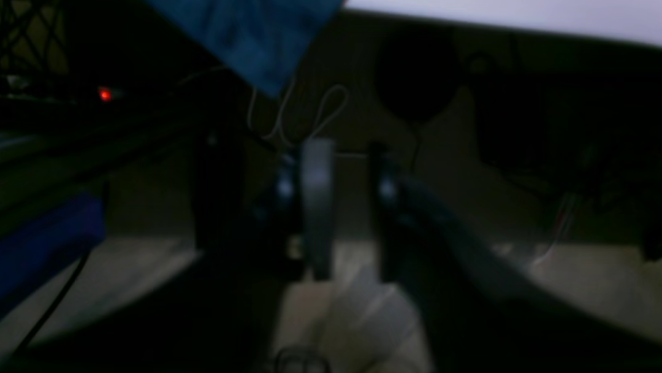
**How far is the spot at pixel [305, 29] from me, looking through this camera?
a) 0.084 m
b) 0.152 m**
b)

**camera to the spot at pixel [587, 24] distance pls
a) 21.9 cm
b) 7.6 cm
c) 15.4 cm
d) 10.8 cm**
c)

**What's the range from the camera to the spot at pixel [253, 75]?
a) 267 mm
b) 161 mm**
b)

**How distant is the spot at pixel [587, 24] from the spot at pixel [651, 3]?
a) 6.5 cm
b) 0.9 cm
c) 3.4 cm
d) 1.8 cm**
c)

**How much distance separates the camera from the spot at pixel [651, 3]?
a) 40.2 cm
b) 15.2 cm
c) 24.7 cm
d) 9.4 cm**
b)

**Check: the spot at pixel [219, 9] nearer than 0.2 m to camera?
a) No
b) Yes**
b)

